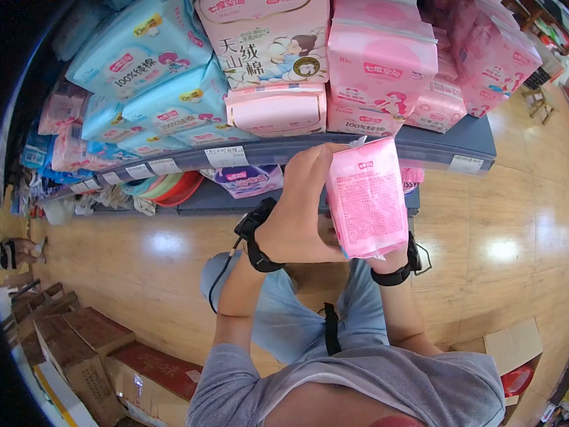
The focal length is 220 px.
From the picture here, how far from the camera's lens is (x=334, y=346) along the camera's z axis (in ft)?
1.34

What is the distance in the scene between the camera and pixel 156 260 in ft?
3.17

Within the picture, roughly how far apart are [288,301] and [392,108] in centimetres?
44.6

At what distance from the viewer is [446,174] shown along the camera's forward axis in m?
0.72

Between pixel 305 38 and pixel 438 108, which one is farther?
pixel 438 108

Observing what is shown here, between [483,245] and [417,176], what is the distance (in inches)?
23.47

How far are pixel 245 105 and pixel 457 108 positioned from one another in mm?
256

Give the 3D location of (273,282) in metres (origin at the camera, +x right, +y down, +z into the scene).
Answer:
(-0.028, 0.160, 0.489)

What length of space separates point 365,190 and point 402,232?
5.5 cm

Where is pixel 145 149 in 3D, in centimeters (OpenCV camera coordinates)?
(-23.6, -10.7, 29.9)

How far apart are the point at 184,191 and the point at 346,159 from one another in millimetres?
688

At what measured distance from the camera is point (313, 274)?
2.656ft

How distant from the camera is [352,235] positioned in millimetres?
189

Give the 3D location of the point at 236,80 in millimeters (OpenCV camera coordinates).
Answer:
(-50, -126, 177)

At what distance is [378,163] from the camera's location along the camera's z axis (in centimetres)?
17.2

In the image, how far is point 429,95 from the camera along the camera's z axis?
198 mm

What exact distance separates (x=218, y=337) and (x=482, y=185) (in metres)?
1.13

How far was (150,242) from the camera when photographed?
3.288 feet

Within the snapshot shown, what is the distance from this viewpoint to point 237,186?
0.62m
